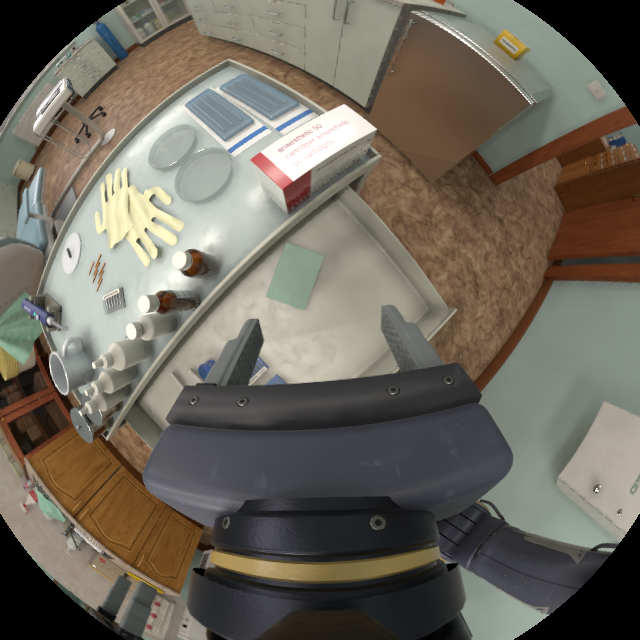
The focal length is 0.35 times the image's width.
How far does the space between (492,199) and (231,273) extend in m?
1.741

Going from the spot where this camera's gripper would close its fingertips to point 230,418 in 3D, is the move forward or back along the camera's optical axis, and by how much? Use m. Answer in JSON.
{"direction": "back", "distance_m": 0.100}

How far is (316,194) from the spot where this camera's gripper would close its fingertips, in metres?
0.202

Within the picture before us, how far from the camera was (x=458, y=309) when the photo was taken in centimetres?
115.6

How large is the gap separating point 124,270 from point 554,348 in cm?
181.6

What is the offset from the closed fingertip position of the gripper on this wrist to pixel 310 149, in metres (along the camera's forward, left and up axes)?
(0.026, 0.011, 0.182)

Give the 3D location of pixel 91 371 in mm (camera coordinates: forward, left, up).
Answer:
(264, 439, -99)

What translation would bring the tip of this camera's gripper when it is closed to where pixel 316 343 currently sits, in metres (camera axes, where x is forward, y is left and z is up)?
(0.235, 0.007, -0.039)

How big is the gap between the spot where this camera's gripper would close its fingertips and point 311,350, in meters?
0.242

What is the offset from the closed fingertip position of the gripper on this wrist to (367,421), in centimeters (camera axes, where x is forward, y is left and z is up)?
(-10.4, -1.3, -2.7)

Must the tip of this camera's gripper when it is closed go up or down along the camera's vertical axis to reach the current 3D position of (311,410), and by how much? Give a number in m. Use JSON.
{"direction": "down", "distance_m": 0.025}

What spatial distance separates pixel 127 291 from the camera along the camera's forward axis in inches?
10.53

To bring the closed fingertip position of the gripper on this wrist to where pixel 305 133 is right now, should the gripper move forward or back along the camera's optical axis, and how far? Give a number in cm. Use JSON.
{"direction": "forward", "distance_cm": 2.3}

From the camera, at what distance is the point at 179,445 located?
2.05 inches

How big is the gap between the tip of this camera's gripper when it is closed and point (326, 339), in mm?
237

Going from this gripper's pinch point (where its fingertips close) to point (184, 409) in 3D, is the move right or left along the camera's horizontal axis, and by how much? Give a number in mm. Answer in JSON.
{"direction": "left", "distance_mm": 50}

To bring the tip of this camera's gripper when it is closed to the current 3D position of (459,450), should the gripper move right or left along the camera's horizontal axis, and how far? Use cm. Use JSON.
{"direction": "right", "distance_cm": 3.5}

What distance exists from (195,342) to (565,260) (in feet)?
8.176

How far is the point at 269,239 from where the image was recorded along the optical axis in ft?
0.845

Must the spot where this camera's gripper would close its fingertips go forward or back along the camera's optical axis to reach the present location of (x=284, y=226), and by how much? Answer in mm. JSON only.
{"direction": "forward", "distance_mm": 93}
